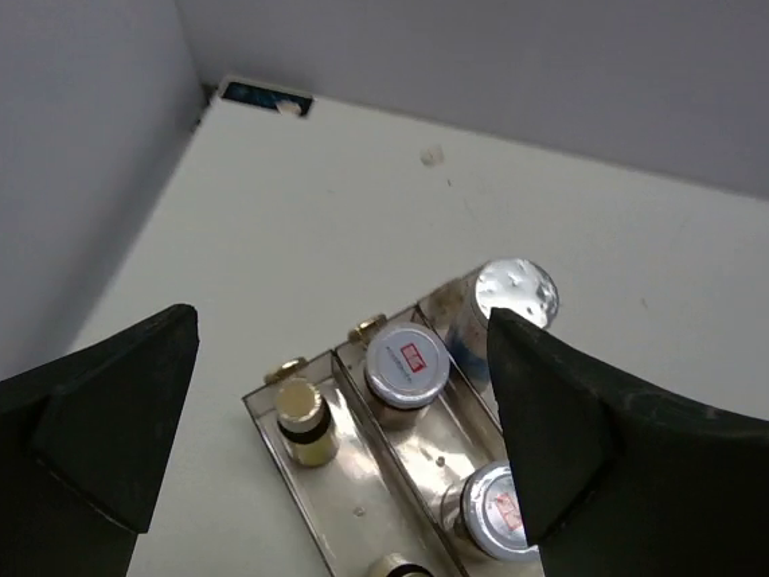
Depth reading at the shiny round lid at (405, 355)? [m]
Relative to the camera, the shiny round lid at (405, 355) sits at a depth of 0.385 m.
Compared to 0.034 m, is the shiny round lid at (405, 355) wider? (Y/N)
Y
